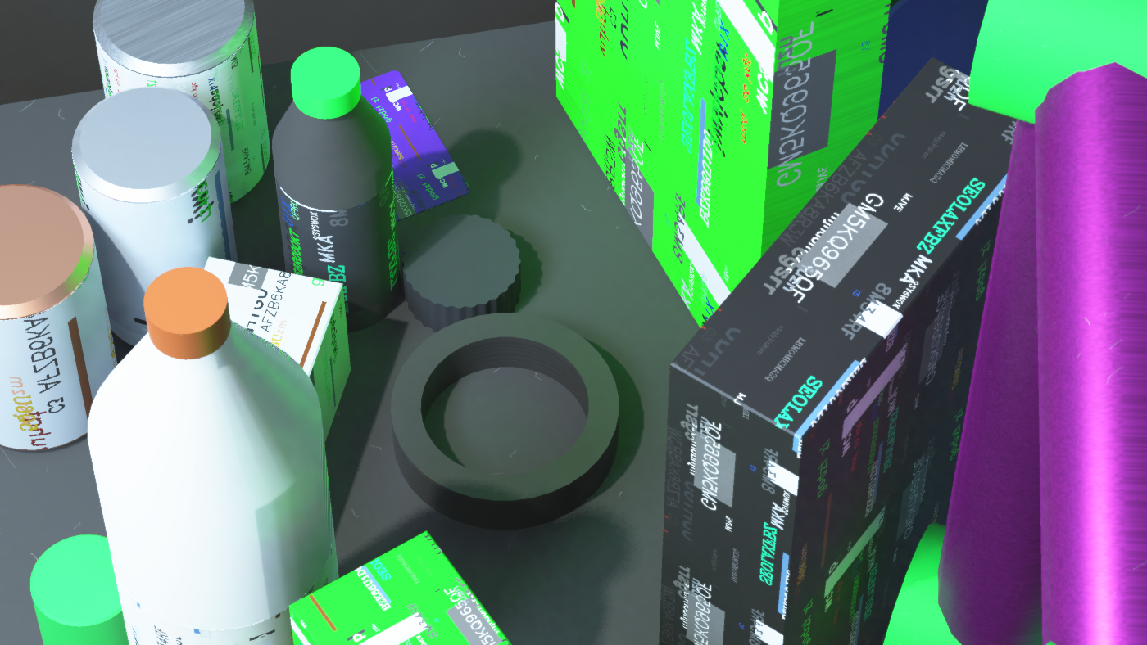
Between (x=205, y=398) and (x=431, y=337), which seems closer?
(x=205, y=398)

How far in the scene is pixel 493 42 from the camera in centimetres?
171.6

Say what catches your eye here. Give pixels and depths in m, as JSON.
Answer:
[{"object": "bottle", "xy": [337, 187], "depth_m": 1.523}, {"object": "can", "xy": [151, 194], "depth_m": 1.507}]

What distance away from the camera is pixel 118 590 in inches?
53.95

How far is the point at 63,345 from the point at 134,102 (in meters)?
0.113

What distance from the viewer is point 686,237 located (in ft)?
5.188

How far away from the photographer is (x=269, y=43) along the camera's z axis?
7.049ft

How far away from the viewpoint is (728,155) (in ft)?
4.863

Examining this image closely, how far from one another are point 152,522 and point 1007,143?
13.89 inches

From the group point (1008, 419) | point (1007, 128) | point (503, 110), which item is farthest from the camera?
point (503, 110)

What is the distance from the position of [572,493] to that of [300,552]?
243 millimetres

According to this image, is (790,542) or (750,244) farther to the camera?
(750,244)

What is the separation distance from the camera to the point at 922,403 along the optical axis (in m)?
1.352

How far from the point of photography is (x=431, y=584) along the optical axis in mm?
1297

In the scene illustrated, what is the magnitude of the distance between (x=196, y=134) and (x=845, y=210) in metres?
0.356

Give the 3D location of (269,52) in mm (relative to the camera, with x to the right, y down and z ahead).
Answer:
(-190, -169, 2155)

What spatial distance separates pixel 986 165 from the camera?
4.288ft

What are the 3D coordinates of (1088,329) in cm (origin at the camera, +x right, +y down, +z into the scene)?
(15.4, 0.2, 103.5)
